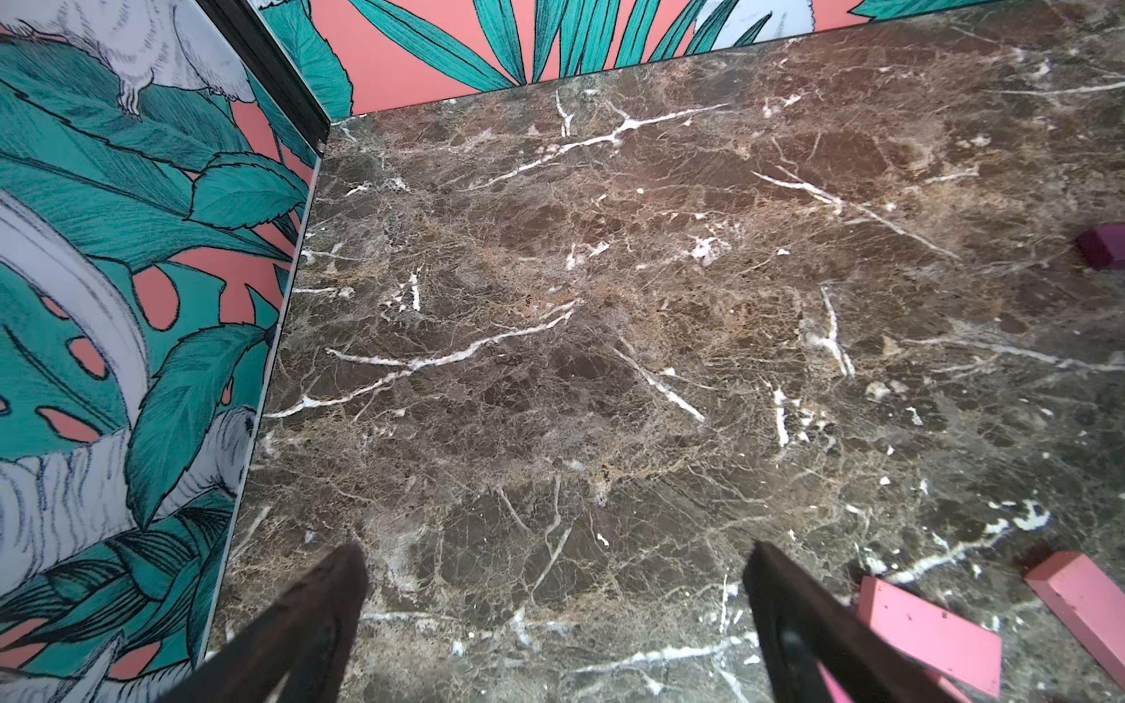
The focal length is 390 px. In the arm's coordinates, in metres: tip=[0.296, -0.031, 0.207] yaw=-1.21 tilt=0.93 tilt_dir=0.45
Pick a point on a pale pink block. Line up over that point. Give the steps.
Pale pink block: pixel (923, 631)
Going straight down, the gripper lands at: (589, 553)
Gap right in the picture ≈ 0.184 m
Gap up in the picture ≈ -0.036 m
Picture right, in the arm's axes = (cos(yaw), sin(yaw)) = (cos(-1.21), sin(-1.21)) = (0.353, -0.936)
Picture up, in the arm's axes = (-sin(yaw), cos(yaw)) = (0.936, 0.353)
Move = gap right × picture right + gap up × picture up = 0.184 × (0.353, -0.936) + (-0.036) × (0.936, 0.353) = (0.031, -0.185) m
Target = tip + move = (0.296, -0.031) + (0.031, -0.185) = (0.327, -0.216) m
Distance to move = √(0.031² + (-0.185)²) = 0.188 m
Already lined up (within 0.02 m)? 0.188 ≥ 0.02, so no
